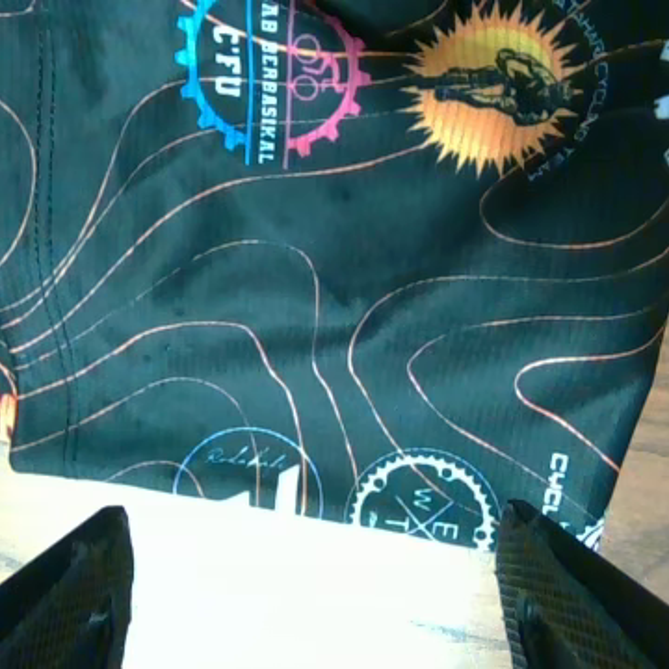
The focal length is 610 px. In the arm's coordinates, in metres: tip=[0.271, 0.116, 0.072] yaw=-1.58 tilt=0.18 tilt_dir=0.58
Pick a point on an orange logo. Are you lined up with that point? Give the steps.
Orange logo: at (0, 406)
Spot straight below the gripper: (336, 395)
Error right in the image ~ -0.106 m
Error up in the image ~ -0.014 m
Image right, in the arm's axes = (cos(yaw), sin(yaw)) = (cos(-1.58), sin(-1.58)) = (-0.009, -1.000)
Image up, in the arm's axes = (-sin(yaw), cos(yaw)) = (1.000, -0.009)
Move = error right * image right + error up * image up = -0.106 * (-0.009, -1.000) + (-0.014) * (1.000, -0.009) = (-0.013, 0.106) m
Target = tip + move = (0.271, 0.116) + (-0.013, 0.106) = (0.258, 0.222) m
Length of the move = sqrt((-0.013)**2 + 0.106**2) = 0.107 m
Lined up (within 0.02 m)? 0.107 >= 0.02, so no
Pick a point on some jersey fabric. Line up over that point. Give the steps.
Jersey fabric: at (248, 249)
Spot straight below the gripper: (336, 395)
Error right in the image ~ -0.022 m
Error up in the image ~ 0.039 m
Image right, in the arm's axes = (cos(yaw), sin(yaw)) = (cos(-1.58), sin(-1.58)) = (-0.009, -1.000)
Image up, in the arm's axes = (-sin(yaw), cos(yaw)) = (1.000, -0.009)
Move = error right * image right + error up * image up = -0.022 * (-0.009, -1.000) + 0.039 * (1.000, -0.009) = (0.039, 0.022) m
Target = tip + move = (0.271, 0.116) + (0.039, 0.022) = (0.310, 0.138) m
Length of the move = sqrt(0.039**2 + 0.022**2) = 0.045 m
Already lined up (within 0.02 m)? 0.045 >= 0.02, so no
